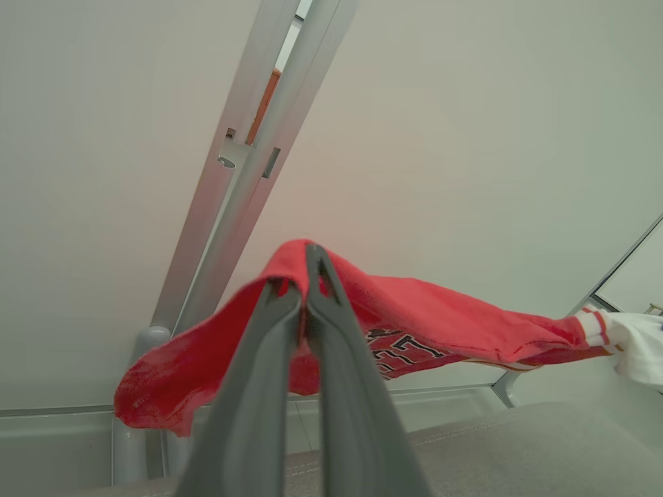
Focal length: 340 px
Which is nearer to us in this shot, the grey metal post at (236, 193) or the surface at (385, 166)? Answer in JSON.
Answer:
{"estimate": "grey metal post at (236, 193)"}
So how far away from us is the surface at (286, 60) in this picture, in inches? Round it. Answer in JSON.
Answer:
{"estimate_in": 11}
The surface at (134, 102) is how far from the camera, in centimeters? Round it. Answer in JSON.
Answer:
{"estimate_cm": 24}
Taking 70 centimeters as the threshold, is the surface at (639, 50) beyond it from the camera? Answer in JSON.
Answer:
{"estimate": false}
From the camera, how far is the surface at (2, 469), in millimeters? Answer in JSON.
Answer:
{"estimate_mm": 356}
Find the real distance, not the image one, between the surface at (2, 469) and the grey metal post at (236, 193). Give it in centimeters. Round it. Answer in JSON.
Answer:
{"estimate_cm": 45}
